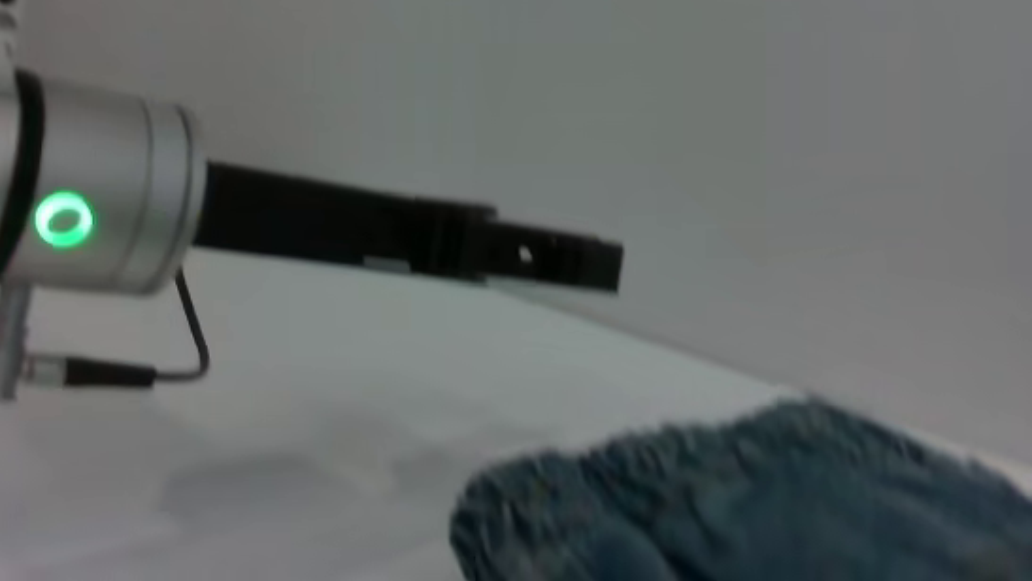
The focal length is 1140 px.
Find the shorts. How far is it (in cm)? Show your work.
Position in the image: (782, 502)
Edge pixels: (461, 492), (1023, 492)
Span in pixels = 1023 - 461 = 562 px
Real span ≈ 20.4 cm
Distance = focal length · real span / span in pixels = 1140 · 20.4 / 562 = 41.4 cm
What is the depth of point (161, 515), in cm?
38.5
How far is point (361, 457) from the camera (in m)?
0.43
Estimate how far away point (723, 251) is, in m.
0.56
